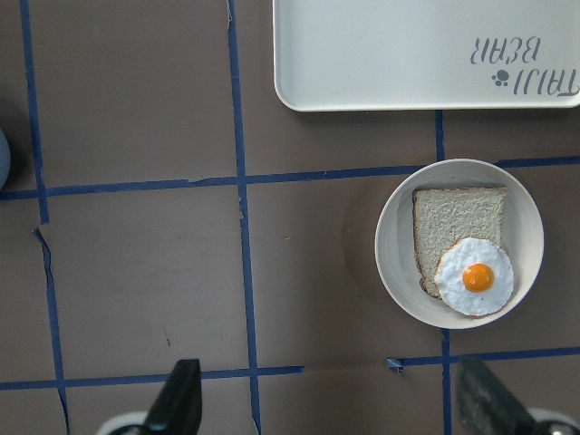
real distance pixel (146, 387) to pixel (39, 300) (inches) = 6.7
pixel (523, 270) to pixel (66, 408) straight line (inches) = 23.2
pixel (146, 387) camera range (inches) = 20.7
